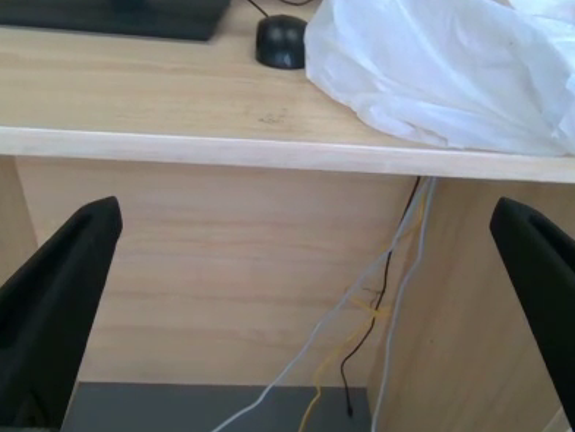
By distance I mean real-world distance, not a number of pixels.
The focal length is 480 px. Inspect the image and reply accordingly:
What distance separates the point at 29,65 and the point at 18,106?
0.08 m

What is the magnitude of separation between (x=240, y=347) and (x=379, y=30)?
890 millimetres

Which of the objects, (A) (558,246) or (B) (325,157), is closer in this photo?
(A) (558,246)

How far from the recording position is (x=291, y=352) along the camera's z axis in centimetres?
109.3

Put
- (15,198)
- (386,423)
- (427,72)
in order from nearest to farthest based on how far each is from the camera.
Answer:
1. (427,72)
2. (15,198)
3. (386,423)

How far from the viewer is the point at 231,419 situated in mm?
1067

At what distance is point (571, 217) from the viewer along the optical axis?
1.606 feet

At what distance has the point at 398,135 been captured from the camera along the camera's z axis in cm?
31.9

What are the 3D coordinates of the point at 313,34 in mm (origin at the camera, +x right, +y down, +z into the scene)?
(19, -140, 371)

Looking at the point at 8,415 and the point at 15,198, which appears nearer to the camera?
the point at 8,415

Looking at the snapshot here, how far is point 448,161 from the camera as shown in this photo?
308mm

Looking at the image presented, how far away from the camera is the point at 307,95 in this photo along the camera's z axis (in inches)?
14.73

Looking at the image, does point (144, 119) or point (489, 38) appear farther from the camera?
point (144, 119)

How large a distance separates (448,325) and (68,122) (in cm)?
64.2

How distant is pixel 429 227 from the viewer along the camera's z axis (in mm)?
825

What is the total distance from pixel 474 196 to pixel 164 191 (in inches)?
20.04

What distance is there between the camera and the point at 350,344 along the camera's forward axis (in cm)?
108.5

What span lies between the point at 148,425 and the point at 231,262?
0.44 m

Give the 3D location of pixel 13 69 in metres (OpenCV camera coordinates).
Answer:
(-0.221, -0.118, 0.375)

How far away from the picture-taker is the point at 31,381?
0.256ft

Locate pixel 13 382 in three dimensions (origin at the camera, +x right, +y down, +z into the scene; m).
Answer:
(-0.043, 0.026, 0.072)

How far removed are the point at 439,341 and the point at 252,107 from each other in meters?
0.59

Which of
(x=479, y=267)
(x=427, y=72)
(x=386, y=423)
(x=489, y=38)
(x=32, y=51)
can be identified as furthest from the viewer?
(x=386, y=423)
